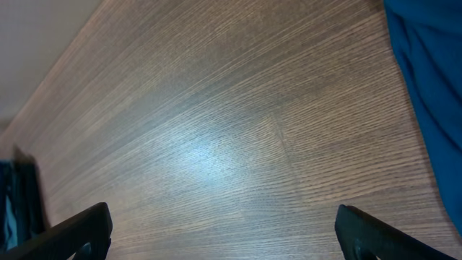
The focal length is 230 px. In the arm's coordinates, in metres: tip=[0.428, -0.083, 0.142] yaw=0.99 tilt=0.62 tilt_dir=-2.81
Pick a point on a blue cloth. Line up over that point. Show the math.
Blue cloth: at (424, 20)
Where the gripper would land: (305, 157)
Offset right in the image ≈ 0.081 m
Offset up in the image ≈ 0.107 m
Image right, in the arm's axes = (cos(yaw), sin(yaw)) = (cos(0.99), sin(0.99)) = (0.549, 0.836)
Image up, in the arm's axes = (-sin(yaw), cos(yaw)) = (-0.836, 0.549)
Move = offset right · image right + offset up · image up = 0.081 · (0.549, 0.836) + 0.107 · (-0.836, 0.549) = (-0.045, 0.126) m
Target = tip + move = (0.428, -0.083) + (-0.045, 0.126) = (0.383, 0.043) m
Length of the move = √((-0.045)² + 0.126²) = 0.134 m
Already lined up (within 0.02 m)? 0.134 ≥ 0.02, so no
